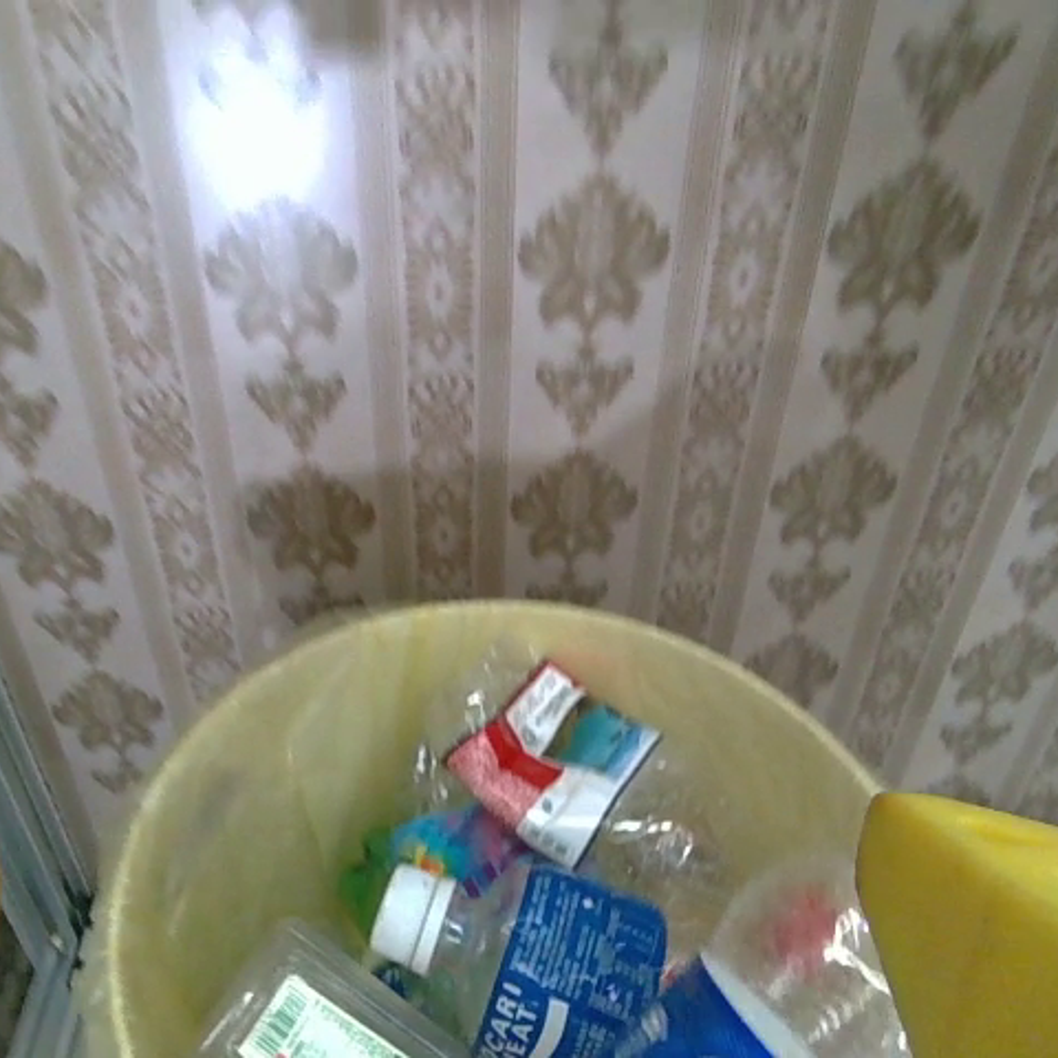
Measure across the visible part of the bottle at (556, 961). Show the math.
Real span ≈ 8.4 cm
Edges: (395, 961), (662, 961)
Span in pixels = 662 - 395 = 267 px
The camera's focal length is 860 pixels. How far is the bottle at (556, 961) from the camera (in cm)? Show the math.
Distance = focal length · real span / span in pixels = 860 · 8.4 / 267 = 27.1 cm
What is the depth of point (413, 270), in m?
0.390
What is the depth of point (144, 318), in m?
0.399
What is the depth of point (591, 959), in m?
0.260
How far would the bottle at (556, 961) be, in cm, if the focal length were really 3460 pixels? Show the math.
Distance = focal length · real span / span in pixels = 3460 · 8.4 / 267 = 108.9 cm
